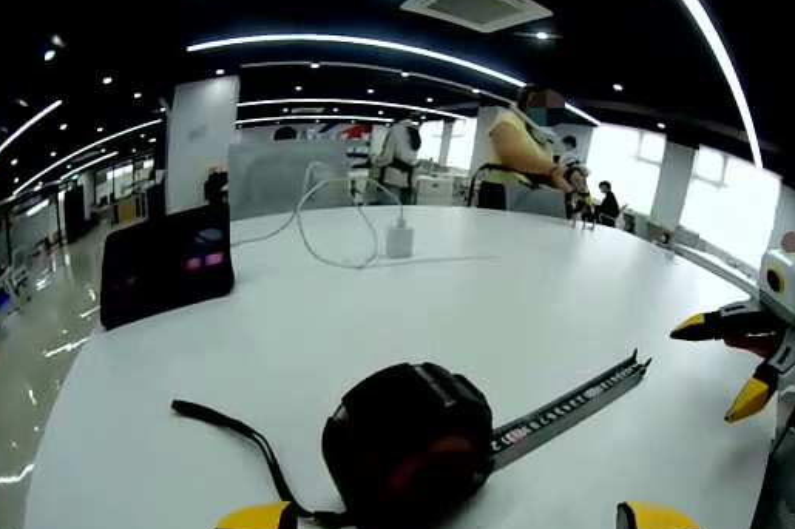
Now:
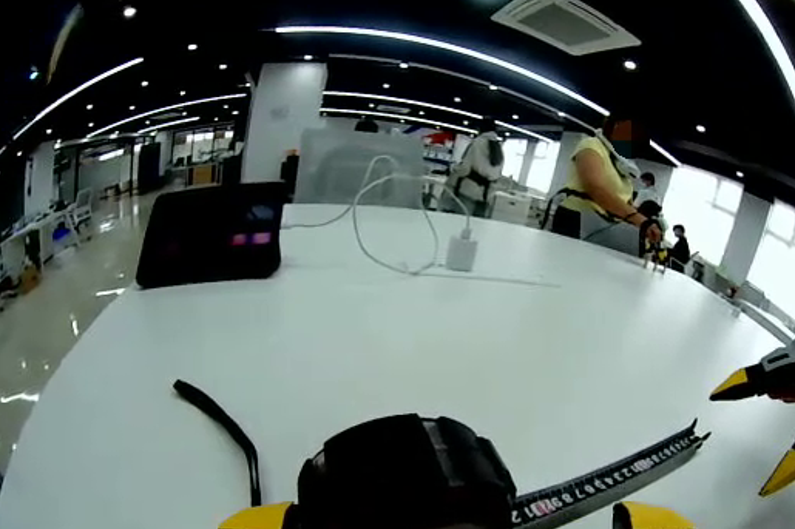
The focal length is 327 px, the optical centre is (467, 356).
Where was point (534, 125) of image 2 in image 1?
[450, 105]
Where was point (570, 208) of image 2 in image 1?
[494, 182]
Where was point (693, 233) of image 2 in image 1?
[620, 187]
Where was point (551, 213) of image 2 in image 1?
[476, 189]
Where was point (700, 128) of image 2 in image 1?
[617, 87]
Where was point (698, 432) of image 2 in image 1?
[640, 360]
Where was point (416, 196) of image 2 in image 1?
[345, 194]
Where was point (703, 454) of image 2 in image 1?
[649, 380]
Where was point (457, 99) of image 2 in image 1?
[370, 91]
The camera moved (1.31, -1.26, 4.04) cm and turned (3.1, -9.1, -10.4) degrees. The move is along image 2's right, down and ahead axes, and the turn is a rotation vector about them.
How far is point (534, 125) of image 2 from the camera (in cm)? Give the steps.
Match in image 1: (450, 105)
Lens distortion: too large to triangulate
Estimated depth ≈ 532.4 cm
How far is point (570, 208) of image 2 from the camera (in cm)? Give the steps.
Match in image 1: (494, 182)
Lens distortion: too large to triangulate
Estimated depth ≈ 140.1 cm
